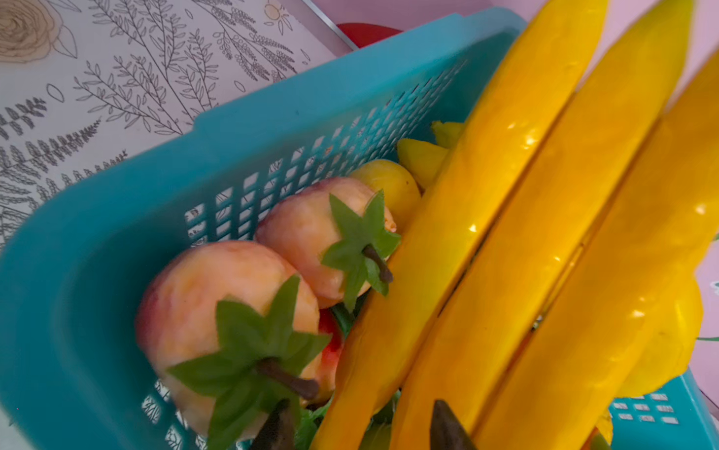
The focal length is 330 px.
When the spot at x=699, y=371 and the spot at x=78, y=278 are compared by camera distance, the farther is the spot at x=699, y=371.
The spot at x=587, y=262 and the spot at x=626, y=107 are 2 inches apart.
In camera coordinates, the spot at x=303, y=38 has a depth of 10 inches.
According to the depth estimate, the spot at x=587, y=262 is 5 inches from the camera.
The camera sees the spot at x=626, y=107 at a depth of 5 inches.
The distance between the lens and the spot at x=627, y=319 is 4 inches.
